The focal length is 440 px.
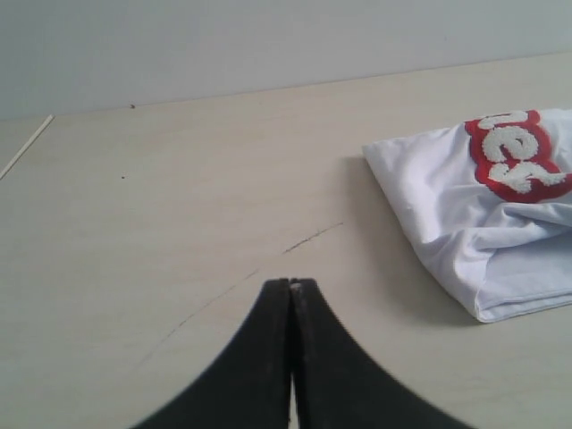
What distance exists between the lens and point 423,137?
0.442 m

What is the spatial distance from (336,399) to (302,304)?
3.5 cm

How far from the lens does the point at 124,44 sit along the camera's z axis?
0.615 m

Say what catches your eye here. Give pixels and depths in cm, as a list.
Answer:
- T-shirt (465, 215): 35.6 cm

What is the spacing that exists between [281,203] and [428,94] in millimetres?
288

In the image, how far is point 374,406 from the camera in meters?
0.063

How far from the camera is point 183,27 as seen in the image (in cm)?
60.5

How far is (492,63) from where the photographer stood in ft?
2.117

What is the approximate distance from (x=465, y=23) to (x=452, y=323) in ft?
1.573

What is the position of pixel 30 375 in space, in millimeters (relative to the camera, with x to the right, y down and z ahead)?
(-179, 128, 314)

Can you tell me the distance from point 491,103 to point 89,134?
0.534 m

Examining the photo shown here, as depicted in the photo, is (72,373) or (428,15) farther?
(428,15)

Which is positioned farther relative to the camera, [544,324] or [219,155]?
[219,155]

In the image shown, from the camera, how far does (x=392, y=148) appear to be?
443mm

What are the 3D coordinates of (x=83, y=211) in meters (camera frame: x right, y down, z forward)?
(-0.213, 0.018, 0.470)

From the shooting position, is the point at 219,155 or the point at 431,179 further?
the point at 219,155

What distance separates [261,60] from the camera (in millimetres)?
642

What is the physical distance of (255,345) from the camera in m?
0.083
